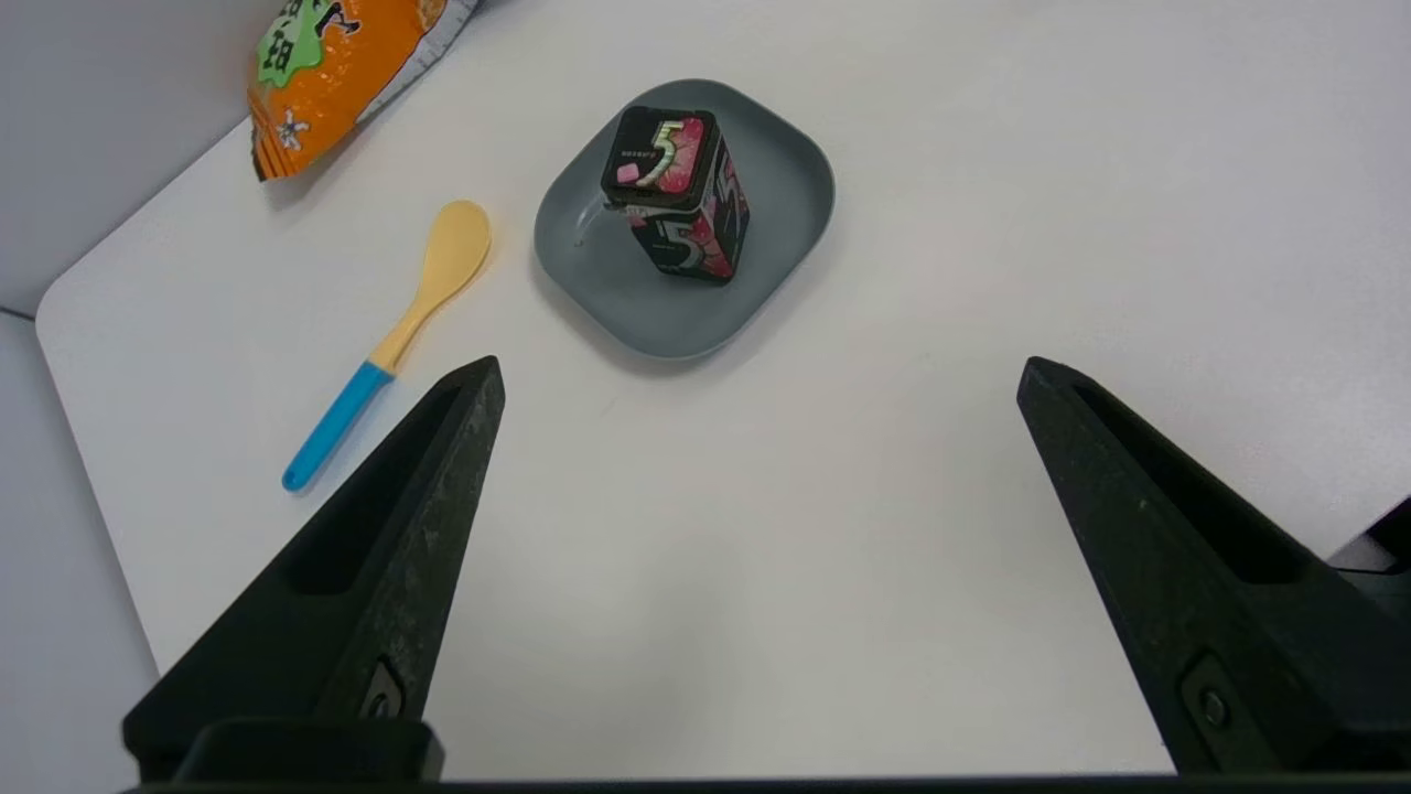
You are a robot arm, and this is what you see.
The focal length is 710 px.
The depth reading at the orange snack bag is 40 centimeters.
